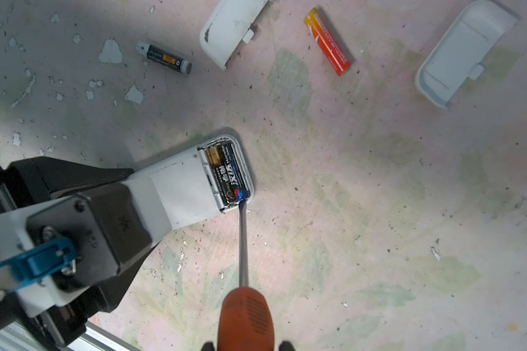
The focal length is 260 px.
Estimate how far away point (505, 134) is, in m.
0.175
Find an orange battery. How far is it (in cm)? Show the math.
Location: (323, 36)
Edges: (308, 13), (345, 70)
Size in the image = sqrt((345 - 308)**2 + (70 - 13)**2) = 68 px
Real size ~ 4.3 cm
Distance from the camera = focal length * real size / size in the image = 260 * 4.3 / 68 = 16.4 cm
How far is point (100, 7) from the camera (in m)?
0.204
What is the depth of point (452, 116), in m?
0.178
